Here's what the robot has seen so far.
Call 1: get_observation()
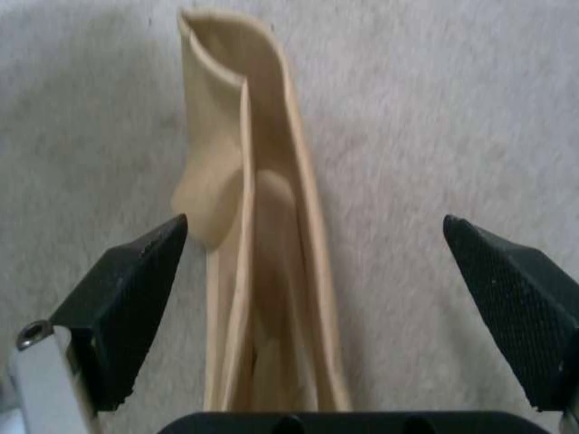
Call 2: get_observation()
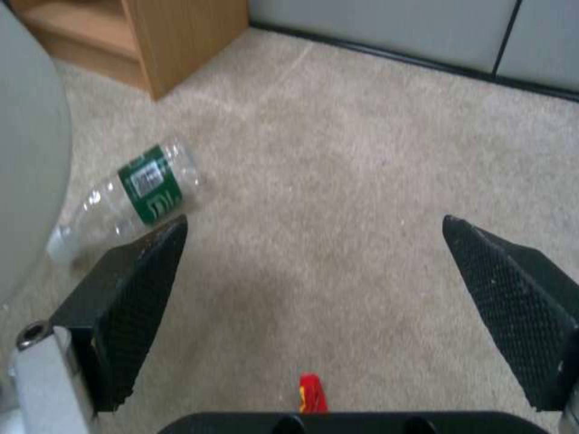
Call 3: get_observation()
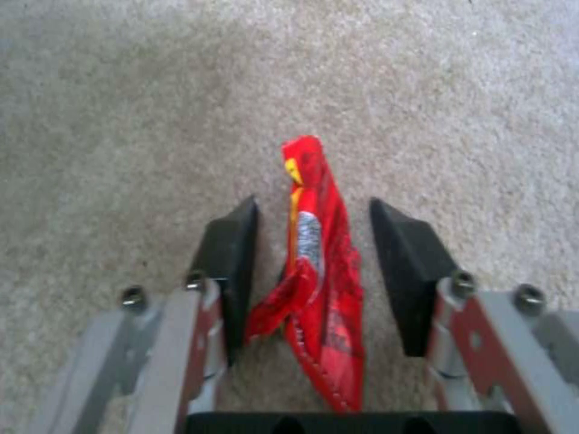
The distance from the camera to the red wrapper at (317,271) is 100 millimeters.
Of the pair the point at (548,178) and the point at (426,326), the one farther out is the point at (548,178).
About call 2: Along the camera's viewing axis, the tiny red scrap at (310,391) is 244 millimeters out.
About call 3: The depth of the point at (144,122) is 151 millimeters.
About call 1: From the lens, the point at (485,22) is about 228 millimeters away.
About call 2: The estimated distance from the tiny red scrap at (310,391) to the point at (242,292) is 102 millimeters.
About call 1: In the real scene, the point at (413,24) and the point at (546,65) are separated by 97 millimeters, point to point.
